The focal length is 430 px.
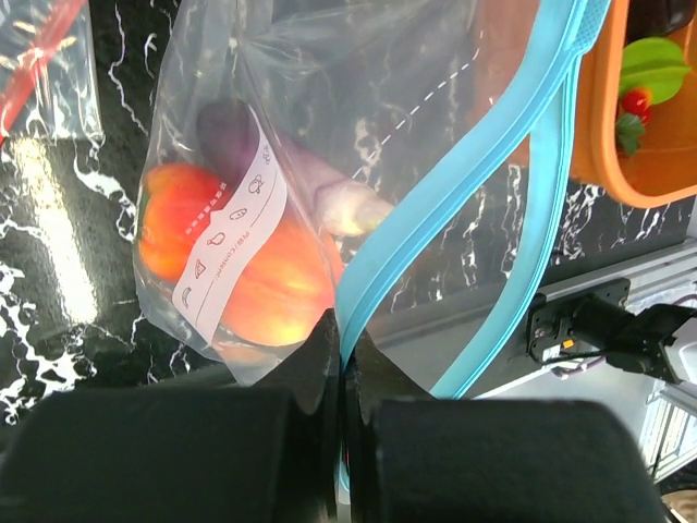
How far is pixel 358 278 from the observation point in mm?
109

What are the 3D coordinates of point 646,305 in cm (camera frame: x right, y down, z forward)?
(48.3, 6.5, 68.4)

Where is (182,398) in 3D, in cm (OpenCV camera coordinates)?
(-1.4, 1.1, 3.4)

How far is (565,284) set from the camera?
56.9 cm

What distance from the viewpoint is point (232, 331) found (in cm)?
24.6

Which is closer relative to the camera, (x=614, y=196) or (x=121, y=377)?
(x=614, y=196)

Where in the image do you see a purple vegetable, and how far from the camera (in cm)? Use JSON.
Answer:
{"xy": [231, 133], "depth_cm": 32.3}

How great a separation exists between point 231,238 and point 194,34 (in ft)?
0.546

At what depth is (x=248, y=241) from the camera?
23.9 cm

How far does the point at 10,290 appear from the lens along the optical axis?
0.299 m

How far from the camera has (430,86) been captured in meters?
0.385

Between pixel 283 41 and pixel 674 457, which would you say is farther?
pixel 674 457

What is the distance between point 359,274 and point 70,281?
11.62 inches

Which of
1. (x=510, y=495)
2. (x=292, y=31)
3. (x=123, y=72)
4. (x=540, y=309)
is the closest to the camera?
(x=510, y=495)

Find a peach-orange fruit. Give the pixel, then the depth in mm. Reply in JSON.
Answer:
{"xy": [261, 286], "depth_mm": 242}

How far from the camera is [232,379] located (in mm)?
399

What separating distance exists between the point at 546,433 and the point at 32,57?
0.348 meters

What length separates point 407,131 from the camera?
38.9 cm
